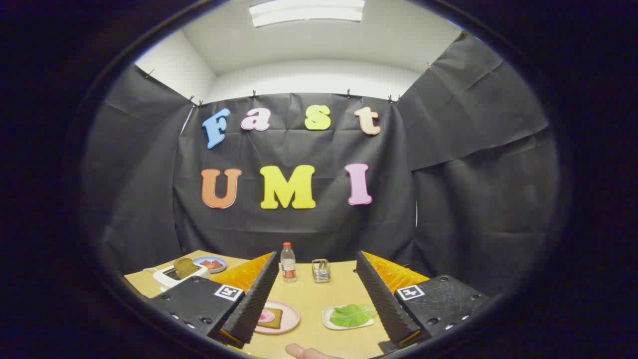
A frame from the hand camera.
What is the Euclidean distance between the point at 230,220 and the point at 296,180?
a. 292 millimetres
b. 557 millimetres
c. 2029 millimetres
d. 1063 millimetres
b. 557 millimetres
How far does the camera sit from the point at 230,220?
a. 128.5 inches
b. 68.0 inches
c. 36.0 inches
c. 36.0 inches
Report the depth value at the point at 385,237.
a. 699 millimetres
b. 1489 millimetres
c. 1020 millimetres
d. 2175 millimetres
c. 1020 millimetres
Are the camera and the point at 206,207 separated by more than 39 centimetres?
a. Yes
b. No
a. Yes
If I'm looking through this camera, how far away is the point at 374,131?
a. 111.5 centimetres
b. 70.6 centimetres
a. 111.5 centimetres
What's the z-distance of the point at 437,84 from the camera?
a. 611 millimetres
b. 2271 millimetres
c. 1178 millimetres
a. 611 millimetres
